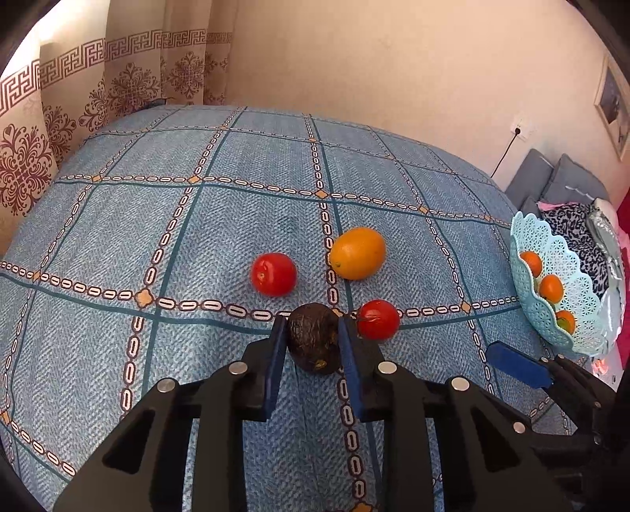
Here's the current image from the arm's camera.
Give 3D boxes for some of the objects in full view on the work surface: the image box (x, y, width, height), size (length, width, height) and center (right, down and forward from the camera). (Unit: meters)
- red cherry tomato: [250, 253, 47, 44]; [0.028, 0.021, 0.020]; [-0.025, 0.013, 0.149] m

